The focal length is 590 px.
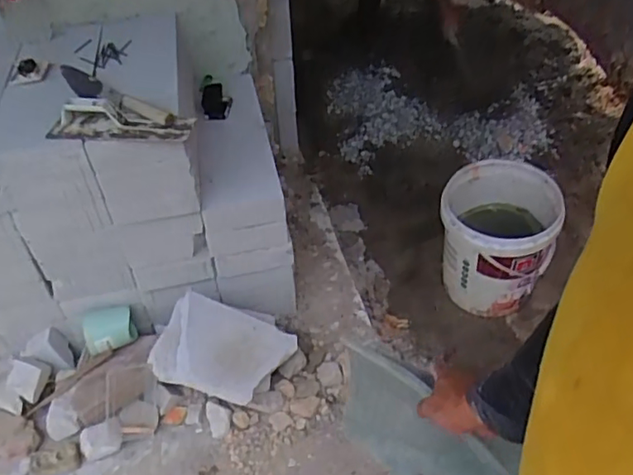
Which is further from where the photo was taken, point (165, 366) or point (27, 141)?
point (165, 366)

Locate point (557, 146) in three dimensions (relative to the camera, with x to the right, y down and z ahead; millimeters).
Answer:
(991, -373, 2447)

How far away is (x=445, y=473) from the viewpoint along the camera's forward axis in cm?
110.9

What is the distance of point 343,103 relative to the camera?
8.755ft

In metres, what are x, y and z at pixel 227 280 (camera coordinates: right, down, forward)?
(-0.236, 0.113, 1.569)

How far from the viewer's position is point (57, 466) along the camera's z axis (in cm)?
139.4

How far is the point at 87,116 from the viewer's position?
1223mm

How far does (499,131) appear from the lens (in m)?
2.492

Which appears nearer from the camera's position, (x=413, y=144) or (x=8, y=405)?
(x=8, y=405)

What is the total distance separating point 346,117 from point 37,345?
1.567m

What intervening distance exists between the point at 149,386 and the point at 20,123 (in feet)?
2.266

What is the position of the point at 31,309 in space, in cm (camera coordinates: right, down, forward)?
(-72.1, 18.3, 150.6)

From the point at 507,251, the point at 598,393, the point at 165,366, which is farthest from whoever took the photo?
the point at 507,251

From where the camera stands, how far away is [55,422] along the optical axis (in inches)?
57.06

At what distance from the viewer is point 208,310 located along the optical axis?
4.716 ft

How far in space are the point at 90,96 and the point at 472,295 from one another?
3.878ft

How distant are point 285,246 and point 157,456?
60.1 centimetres

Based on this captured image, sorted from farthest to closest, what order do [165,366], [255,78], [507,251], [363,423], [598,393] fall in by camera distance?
1. [255,78]
2. [507,251]
3. [165,366]
4. [363,423]
5. [598,393]

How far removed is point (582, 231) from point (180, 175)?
146.2 centimetres

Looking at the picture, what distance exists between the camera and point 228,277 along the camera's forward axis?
1567 millimetres

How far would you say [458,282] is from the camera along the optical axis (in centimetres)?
178.0

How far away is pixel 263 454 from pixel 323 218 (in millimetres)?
931
